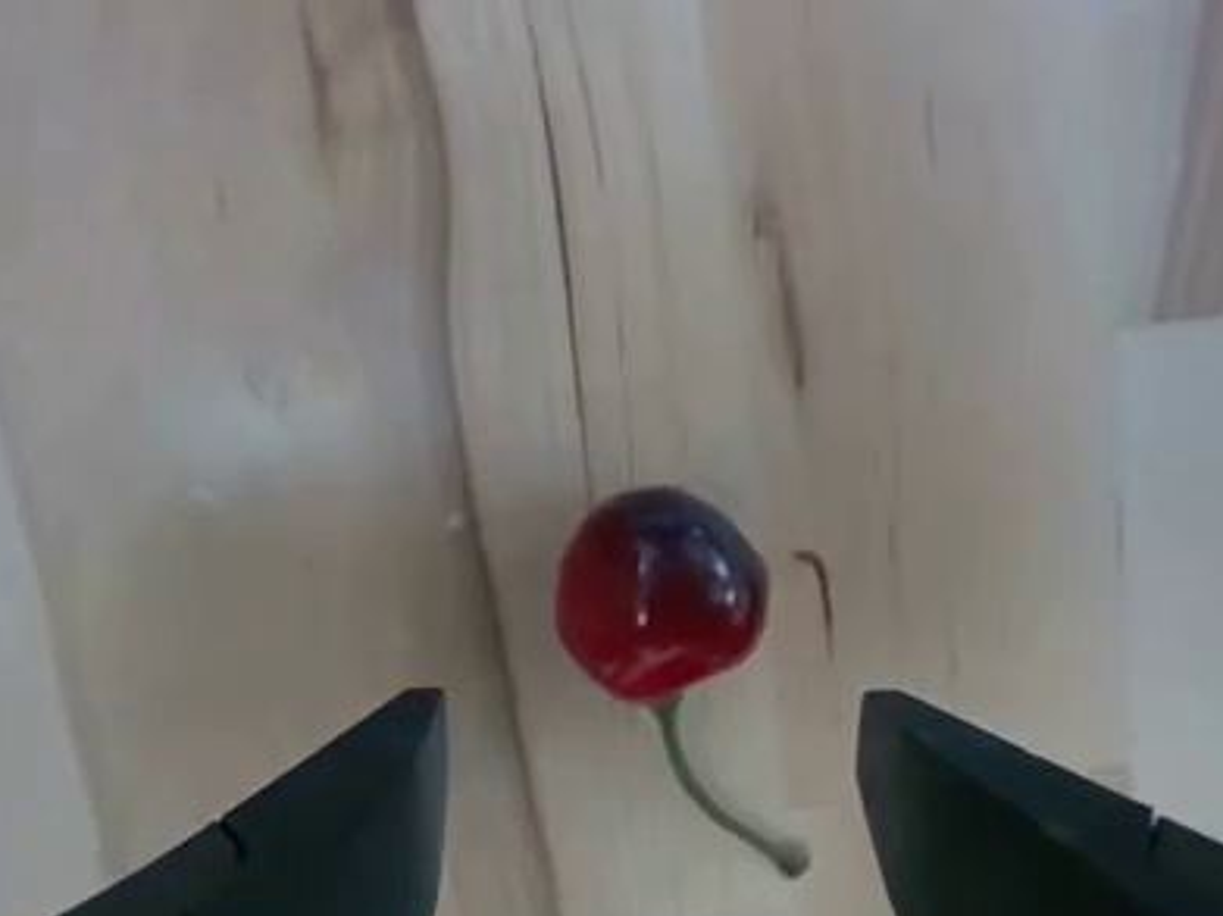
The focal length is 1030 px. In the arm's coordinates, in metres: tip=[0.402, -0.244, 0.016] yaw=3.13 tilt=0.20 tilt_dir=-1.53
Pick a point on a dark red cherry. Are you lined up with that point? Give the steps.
Dark red cherry: at (658, 595)
Spot straight below the gripper: (669, 690)
Offset right in the image ≈ -0.003 m
Offset up in the image ≈ 0.015 m
Image right, in the arm's axes = (cos(yaw), sin(yaw)) = (cos(3.13), sin(3.13)) = (-1.000, 0.012)
Image up, in the arm's axes = (-sin(yaw), cos(yaw)) = (-0.012, -1.000)
Move = offset right × image right + offset up × image up = -0.003 × (-1.000, 0.012) + 0.015 × (-0.012, -1.000) = (0.003, -0.015) m
Target = tip + move = (0.402, -0.244) + (0.003, -0.015) = (0.405, -0.259) m
Distance to move = √(0.003² + (-0.015)²) = 0.015 m
Lined up (within 0.02 m)? 0.015 < 0.02, so yes
